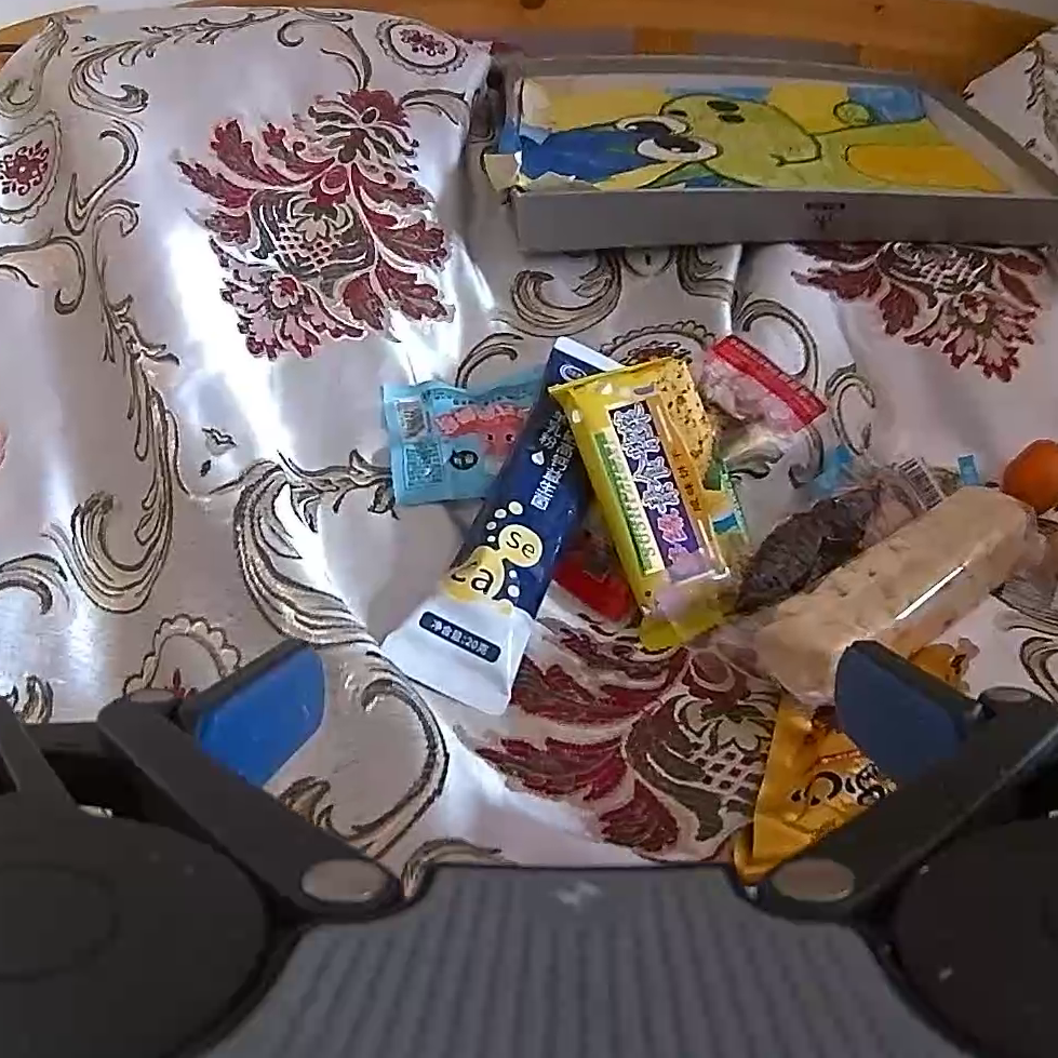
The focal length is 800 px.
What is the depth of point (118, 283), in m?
0.295
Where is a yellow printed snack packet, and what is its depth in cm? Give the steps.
Pixel: (642, 431)
Opposite edges: (618, 371), (709, 628)
Size in the image = √((709 − 618)² + (628 − 371)²) = 273 px
True size ≈ 10.6 cm
Depth = focal length × true size ÷ size in the image = 800 × 10.6 ÷ 273 = 31.1 cm
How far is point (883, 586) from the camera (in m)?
0.258
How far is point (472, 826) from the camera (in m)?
0.187
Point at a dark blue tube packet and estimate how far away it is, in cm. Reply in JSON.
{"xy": [463, 641], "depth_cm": 26.0}
